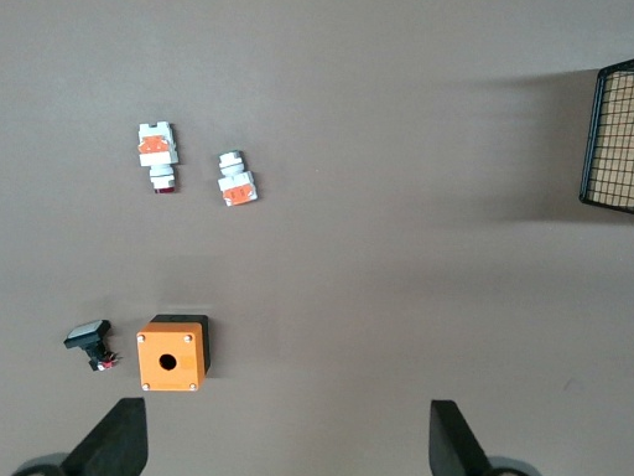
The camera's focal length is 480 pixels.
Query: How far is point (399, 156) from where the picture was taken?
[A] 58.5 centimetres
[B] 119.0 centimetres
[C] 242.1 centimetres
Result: A
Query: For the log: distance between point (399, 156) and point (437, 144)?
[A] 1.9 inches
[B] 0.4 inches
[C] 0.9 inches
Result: A
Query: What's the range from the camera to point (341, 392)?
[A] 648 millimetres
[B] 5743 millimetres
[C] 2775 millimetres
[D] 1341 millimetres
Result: A
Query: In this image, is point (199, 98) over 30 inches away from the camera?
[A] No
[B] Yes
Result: A
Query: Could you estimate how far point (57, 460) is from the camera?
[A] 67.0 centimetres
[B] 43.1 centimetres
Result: A
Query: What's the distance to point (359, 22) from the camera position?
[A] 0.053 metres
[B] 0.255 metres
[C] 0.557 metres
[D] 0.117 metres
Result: C
